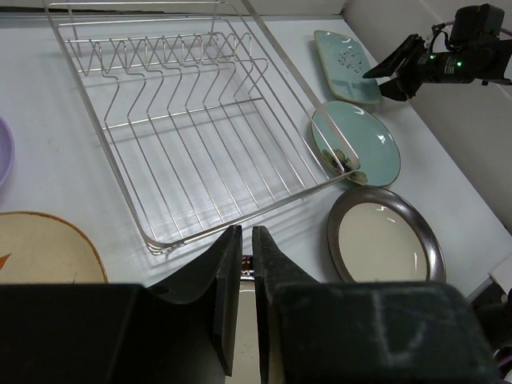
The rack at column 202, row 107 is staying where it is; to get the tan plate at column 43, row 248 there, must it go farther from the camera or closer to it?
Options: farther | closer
farther
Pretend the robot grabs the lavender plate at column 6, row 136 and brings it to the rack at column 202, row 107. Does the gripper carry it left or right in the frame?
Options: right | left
right
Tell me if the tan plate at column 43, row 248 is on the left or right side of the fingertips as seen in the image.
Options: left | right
left
